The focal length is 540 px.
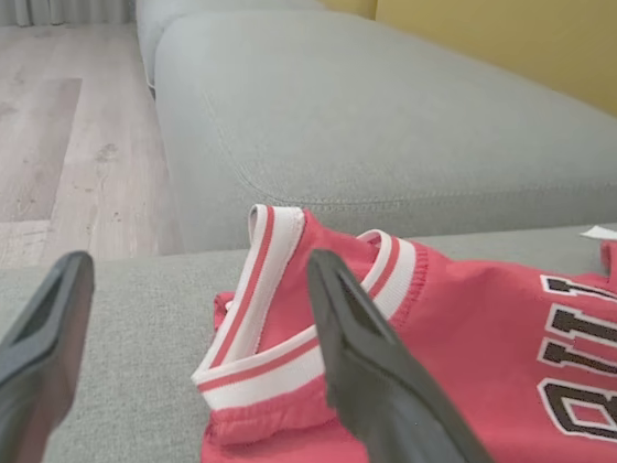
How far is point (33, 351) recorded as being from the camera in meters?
0.07

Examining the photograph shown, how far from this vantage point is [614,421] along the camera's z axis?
24.3 centimetres

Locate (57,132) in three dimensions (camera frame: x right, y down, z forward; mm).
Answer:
(-746, -297, 1509)

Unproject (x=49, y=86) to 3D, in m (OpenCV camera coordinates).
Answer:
(-0.994, -0.564, 1.935)

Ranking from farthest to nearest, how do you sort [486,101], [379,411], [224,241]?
1. [486,101]
2. [224,241]
3. [379,411]

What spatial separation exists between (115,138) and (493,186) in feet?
3.98

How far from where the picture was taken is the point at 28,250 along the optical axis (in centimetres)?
96.9

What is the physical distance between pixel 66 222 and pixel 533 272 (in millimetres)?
1019

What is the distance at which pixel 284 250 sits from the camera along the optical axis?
235 millimetres

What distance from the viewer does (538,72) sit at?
0.99 meters

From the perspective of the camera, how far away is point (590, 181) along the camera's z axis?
61.7cm

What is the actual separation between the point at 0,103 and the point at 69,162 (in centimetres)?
63.8

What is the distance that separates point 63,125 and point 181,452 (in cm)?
160.1

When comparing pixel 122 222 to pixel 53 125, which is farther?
pixel 53 125

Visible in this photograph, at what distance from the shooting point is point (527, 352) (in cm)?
24.4

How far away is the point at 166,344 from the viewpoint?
10.46 inches

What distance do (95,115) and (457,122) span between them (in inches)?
53.31

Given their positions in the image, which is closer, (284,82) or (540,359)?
(540,359)

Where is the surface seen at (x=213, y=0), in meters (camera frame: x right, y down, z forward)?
(-0.276, -0.675, 1.546)

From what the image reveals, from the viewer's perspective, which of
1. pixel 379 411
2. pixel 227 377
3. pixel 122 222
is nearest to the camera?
pixel 379 411

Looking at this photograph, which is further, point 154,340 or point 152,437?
point 154,340

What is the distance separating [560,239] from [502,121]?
297 millimetres

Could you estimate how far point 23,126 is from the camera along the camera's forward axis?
1.54 meters
